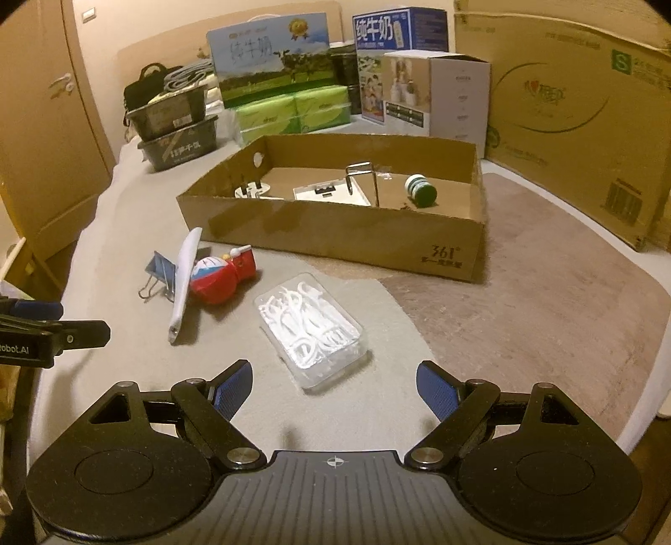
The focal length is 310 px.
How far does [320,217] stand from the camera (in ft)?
0.920

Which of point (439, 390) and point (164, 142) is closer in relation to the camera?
point (439, 390)

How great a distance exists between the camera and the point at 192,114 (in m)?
0.585

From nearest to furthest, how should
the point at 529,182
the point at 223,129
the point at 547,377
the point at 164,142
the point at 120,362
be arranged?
the point at 547,377 < the point at 120,362 < the point at 529,182 < the point at 164,142 < the point at 223,129

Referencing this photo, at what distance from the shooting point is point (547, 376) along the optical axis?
194mm

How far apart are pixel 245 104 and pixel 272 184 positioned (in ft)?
0.997

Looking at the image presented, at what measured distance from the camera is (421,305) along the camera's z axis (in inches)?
10.35

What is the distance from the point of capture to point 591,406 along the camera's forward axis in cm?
16.5

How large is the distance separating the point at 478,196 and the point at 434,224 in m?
0.076

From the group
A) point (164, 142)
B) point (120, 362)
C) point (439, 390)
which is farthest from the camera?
point (164, 142)

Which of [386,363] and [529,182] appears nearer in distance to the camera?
[386,363]

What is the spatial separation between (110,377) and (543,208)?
0.553 m

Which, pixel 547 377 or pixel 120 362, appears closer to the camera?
pixel 547 377

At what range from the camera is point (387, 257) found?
0.288m

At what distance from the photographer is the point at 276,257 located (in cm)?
32.6

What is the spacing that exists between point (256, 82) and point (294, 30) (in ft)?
0.512

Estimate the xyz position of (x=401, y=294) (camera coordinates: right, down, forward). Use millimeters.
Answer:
(59, 3, 275)

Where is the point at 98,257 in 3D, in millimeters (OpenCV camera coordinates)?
(-374, -52, 391)

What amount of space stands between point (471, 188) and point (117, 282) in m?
0.485

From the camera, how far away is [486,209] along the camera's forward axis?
361 millimetres

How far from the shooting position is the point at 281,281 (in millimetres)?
301

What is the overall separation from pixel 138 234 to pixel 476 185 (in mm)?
472

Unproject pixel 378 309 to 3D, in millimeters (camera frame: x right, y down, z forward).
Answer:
(36, 16, 265)
